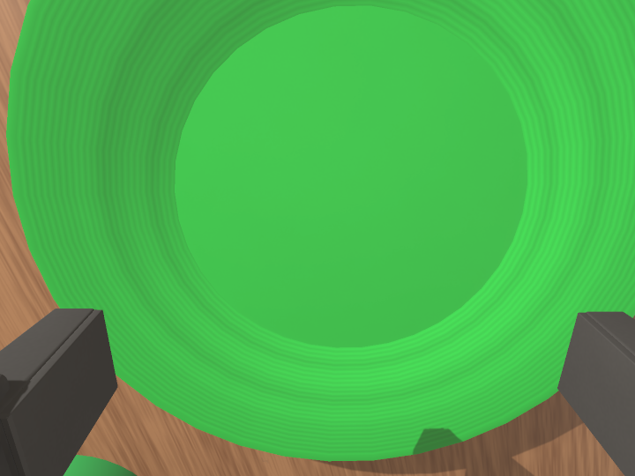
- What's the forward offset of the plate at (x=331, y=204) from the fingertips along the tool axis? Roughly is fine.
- 7 cm.
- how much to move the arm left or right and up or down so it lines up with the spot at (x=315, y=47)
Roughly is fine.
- 1 cm to the left, 7 cm up.
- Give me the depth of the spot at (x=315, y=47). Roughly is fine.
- 14 cm.
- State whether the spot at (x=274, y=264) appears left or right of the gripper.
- Left.
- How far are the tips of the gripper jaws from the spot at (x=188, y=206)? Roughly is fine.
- 9 cm.
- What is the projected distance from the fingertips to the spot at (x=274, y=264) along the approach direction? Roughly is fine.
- 8 cm.
